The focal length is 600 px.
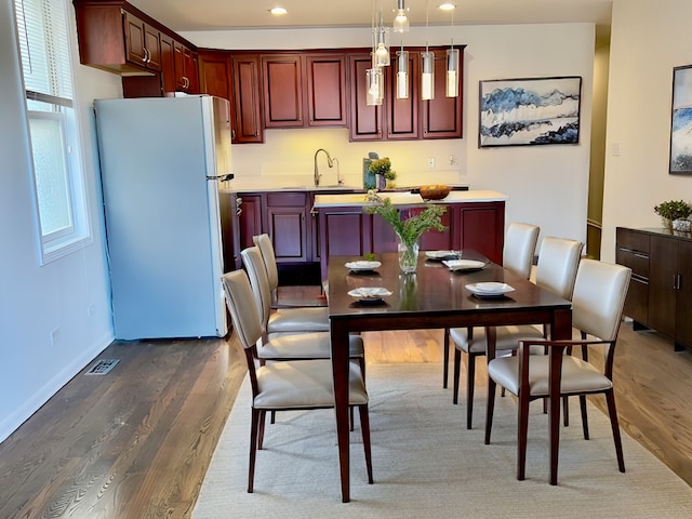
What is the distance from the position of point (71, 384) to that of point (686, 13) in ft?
16.2

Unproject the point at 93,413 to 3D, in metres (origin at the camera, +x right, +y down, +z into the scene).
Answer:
(-1.40, 0.85, 3.34)

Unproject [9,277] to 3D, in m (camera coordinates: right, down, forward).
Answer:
(-1.78, 0.09, 3.19)

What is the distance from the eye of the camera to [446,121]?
264 inches

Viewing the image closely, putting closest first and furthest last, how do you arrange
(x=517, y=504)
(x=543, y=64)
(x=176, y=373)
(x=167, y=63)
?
1. (x=517, y=504)
2. (x=176, y=373)
3. (x=167, y=63)
4. (x=543, y=64)

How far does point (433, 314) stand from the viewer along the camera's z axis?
2387 millimetres

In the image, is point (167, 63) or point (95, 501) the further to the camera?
point (167, 63)

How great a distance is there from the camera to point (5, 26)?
3.23 metres

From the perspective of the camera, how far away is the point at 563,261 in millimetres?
3145

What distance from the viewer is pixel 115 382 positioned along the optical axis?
3.80 meters

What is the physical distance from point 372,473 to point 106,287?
2826 mm

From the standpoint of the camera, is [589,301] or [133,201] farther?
[133,201]

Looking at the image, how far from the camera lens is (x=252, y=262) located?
10.00ft

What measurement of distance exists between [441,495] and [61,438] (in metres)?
1.93

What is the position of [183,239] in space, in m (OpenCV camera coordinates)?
(-1.21, -0.15, 4.49)

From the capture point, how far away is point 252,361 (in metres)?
2.49

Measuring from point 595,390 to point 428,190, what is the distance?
272cm

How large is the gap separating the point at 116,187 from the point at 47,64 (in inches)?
37.5

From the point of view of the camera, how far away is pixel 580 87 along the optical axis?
22.2 ft

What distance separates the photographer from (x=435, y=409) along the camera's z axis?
3.24m

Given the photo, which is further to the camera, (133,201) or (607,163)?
(607,163)

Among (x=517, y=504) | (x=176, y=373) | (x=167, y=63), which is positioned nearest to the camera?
(x=517, y=504)

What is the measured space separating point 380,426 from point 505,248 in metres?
1.45
